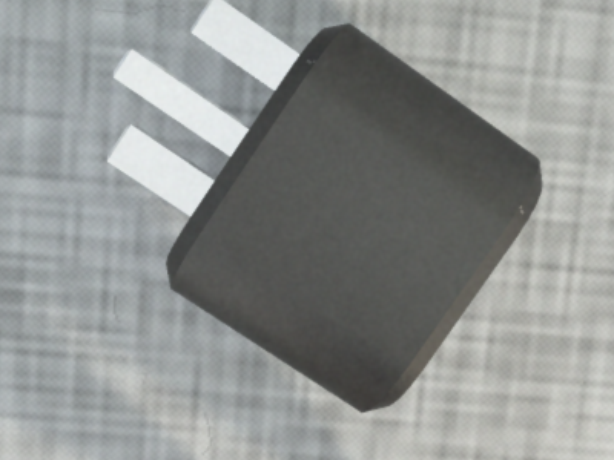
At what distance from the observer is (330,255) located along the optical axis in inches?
3.50

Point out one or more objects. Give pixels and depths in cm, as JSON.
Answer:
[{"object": "plug", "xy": [332, 203], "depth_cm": 8.8}]

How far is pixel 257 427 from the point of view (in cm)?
13.5

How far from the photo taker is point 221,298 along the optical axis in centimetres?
9.2

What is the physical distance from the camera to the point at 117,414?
13.6 centimetres

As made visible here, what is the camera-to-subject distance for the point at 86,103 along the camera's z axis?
0.433ft

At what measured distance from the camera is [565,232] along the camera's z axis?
0.129m

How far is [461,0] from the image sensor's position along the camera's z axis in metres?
0.127

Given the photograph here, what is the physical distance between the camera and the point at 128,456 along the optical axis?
137 millimetres
